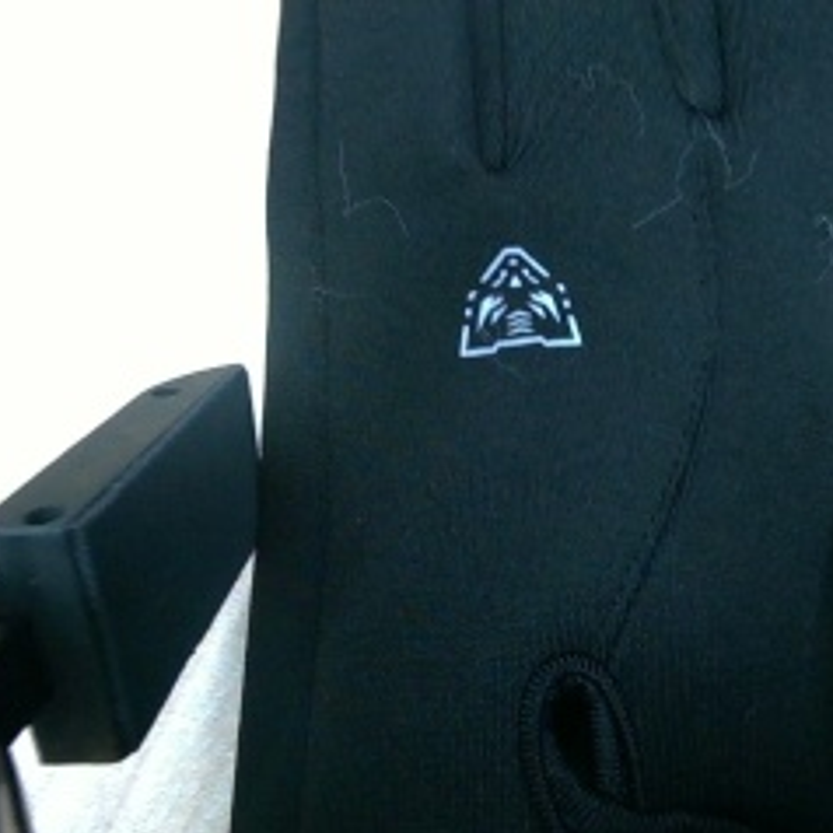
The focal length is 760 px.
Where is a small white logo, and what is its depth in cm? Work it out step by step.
Pixel: (516, 313)
Edge pixels: (468, 304), (566, 294)
Size in pixels = √((566 − 468)² + (304 − 294)²) = 99 px
Physical size ≈ 1.3 cm
Depth = focal length × physical size / size in pixels = 760 × 1.3 / 99 = 10.0 cm
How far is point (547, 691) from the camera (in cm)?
8.5
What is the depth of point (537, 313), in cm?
9.8
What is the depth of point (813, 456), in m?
0.097
